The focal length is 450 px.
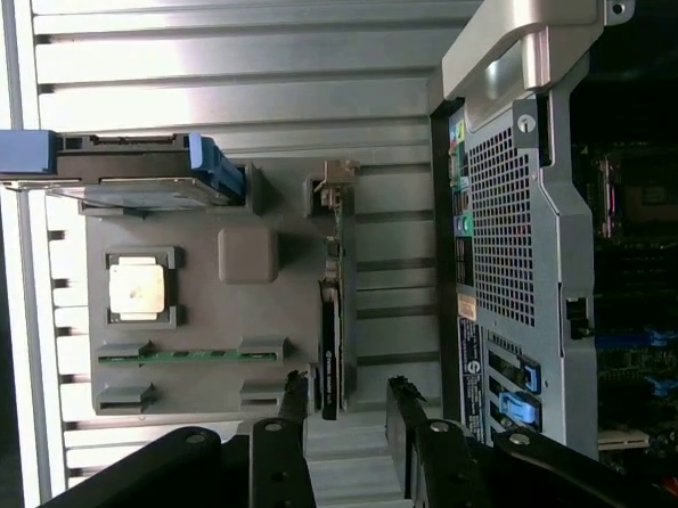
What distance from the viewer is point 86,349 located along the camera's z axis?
1.203ft

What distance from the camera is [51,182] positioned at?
0.215 m

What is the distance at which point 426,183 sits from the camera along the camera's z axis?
1.238 feet

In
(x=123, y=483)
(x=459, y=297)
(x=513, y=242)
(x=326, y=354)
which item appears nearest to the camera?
(x=123, y=483)

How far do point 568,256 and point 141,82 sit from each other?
1.119 feet

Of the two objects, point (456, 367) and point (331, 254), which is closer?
point (331, 254)

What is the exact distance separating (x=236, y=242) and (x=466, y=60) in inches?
6.96

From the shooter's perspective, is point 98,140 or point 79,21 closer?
point 98,140

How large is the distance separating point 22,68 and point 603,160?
0.479m

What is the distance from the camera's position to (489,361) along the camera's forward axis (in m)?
0.355

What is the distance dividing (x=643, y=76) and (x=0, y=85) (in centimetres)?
52.0

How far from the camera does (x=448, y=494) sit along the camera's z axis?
78 millimetres

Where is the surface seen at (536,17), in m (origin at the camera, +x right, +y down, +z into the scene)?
(0.091, -0.109, 0.208)

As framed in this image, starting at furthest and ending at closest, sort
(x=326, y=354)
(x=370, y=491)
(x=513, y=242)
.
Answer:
(x=370, y=491)
(x=326, y=354)
(x=513, y=242)

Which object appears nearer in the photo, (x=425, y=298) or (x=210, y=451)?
(x=210, y=451)

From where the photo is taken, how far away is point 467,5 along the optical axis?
1.227 feet

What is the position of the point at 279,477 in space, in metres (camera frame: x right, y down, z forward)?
(-0.011, 0.042, 0.084)

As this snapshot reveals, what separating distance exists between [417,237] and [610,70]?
0.633 feet

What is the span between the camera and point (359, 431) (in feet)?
1.242

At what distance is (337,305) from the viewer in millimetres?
295

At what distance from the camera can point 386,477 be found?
37.9cm

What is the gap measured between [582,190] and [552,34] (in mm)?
188

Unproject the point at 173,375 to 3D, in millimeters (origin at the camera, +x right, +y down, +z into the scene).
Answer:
(-135, 99, 362)
